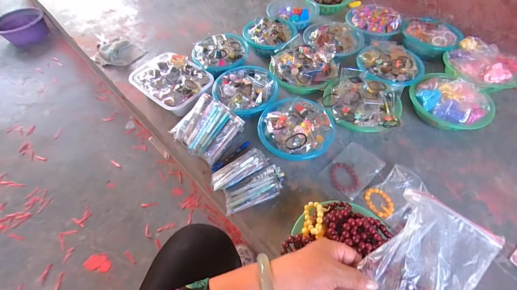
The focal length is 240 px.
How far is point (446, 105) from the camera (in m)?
0.735
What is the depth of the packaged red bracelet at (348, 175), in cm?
71.3
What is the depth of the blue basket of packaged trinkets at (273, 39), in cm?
102.0
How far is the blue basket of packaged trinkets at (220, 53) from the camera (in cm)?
95.6
